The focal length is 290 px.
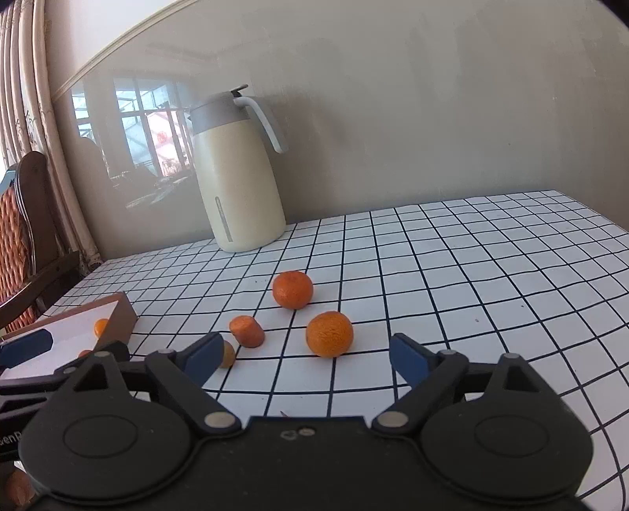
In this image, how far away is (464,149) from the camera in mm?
478

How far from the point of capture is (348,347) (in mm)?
229

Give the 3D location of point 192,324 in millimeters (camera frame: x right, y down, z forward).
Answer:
(-137, 68, 327)

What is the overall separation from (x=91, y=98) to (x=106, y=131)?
0.12m

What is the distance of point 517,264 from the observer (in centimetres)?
27.8

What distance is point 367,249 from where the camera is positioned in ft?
1.31

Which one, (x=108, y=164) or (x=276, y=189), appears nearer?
(x=276, y=189)

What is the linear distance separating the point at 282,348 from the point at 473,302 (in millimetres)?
186

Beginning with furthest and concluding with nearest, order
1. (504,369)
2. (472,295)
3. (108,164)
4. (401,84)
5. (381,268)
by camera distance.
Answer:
1. (108,164)
2. (401,84)
3. (381,268)
4. (472,295)
5. (504,369)

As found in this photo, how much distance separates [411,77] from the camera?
43.5 centimetres

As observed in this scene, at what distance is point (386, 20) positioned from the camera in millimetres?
387

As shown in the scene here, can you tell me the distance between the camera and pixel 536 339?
0.18 metres

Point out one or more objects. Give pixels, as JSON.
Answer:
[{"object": "small brown fruit", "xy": [227, 353]}]

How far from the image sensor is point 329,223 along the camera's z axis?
0.53 metres

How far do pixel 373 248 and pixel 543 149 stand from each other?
0.47 metres

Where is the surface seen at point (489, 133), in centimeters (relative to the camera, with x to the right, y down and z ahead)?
(35.5, -26.3, 45.2)

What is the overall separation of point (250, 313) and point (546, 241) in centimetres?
39.7

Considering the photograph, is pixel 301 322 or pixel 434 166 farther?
pixel 434 166
